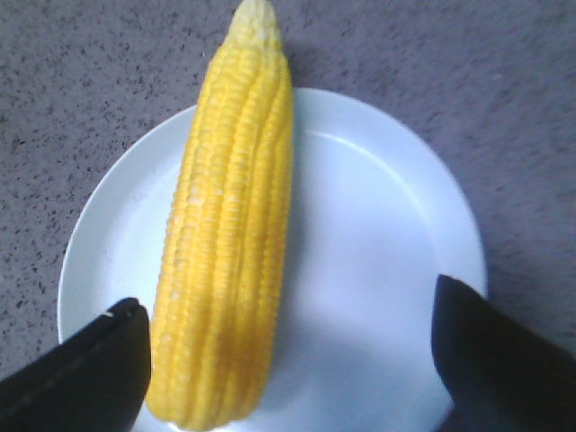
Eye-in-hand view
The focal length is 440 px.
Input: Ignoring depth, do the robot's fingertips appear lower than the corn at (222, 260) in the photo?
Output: yes
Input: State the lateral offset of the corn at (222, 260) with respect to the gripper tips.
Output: 2.6 centimetres left
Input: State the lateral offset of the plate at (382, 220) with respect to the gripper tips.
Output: 4.3 centimetres right
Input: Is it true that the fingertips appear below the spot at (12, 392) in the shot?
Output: no
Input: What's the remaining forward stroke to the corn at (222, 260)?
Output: 4.5 centimetres
